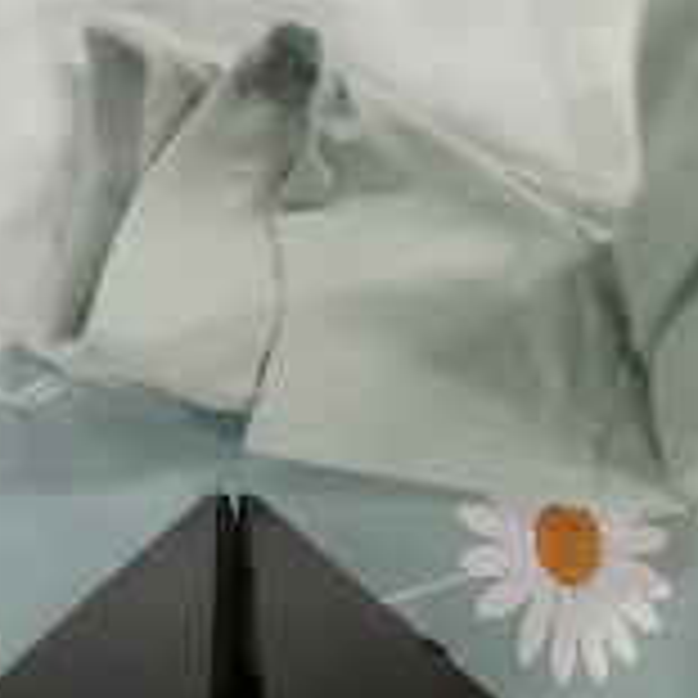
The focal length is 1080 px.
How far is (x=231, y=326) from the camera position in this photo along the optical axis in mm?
441

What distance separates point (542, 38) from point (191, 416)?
0.928 feet

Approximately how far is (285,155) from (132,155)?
7.1 centimetres

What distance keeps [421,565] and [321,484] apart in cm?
5.7

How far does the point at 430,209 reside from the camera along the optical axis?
0.506 metres

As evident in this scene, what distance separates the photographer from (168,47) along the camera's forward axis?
17.88 inches

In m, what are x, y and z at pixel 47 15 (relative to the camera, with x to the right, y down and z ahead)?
(-0.121, -0.135, 0.430)

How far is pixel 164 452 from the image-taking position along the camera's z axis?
1.359ft

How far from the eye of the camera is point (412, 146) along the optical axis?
508 millimetres

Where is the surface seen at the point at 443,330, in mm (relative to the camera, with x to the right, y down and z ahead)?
(42, -8, 492)

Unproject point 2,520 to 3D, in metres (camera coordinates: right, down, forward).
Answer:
(-0.124, 0.061, 0.377)

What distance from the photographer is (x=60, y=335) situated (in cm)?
40.4

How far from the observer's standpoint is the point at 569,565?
500 millimetres

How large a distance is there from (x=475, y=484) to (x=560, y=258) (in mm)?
121

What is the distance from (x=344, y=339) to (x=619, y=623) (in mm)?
185

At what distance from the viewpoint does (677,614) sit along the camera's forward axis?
526mm

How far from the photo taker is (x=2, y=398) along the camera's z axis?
0.387 m

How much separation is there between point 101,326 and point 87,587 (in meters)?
0.099
